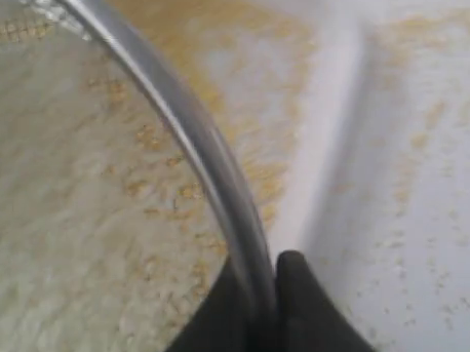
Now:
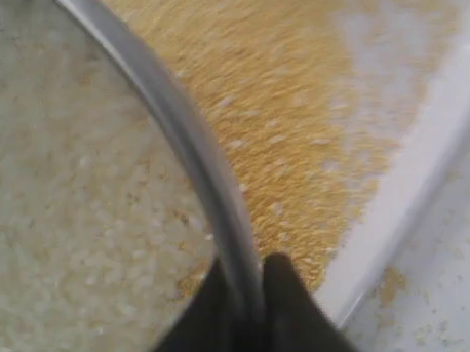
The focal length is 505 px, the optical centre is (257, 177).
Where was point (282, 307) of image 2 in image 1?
on the gripper
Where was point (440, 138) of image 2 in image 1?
[325, 151]
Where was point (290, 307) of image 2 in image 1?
on the gripper
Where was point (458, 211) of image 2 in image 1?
[359, 219]
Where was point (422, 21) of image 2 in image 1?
[279, 45]
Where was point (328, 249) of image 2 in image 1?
hidden
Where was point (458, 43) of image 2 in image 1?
[319, 59]
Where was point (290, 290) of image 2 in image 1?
on the gripper
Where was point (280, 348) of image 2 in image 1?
on the gripper
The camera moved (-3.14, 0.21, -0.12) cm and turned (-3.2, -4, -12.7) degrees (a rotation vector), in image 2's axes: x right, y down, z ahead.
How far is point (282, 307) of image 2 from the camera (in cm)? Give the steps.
Same point in image 1: it moves with the camera, so can't triangulate
Depth: about 9.9 cm
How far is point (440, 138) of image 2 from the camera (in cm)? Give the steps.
Same point in image 1: (325, 151)
Lens distortion: small
Corrected for the turn = (325, 151) rotated by (3.2, 4, 12.7) degrees = (369, 142)
Disparity in x = 369 - 440 = -71 px
Pixels from centre = 369 - 257 = 112 px
Depth = (focal length * move right - pixels from centre * move ahead) / disparity = (505 * (-3.14) - 112 * (-0.12)) / (-71) = (-1585.7 - (-13.44)) / (-71) = -1572.26 / (-71) = 22.1 cm
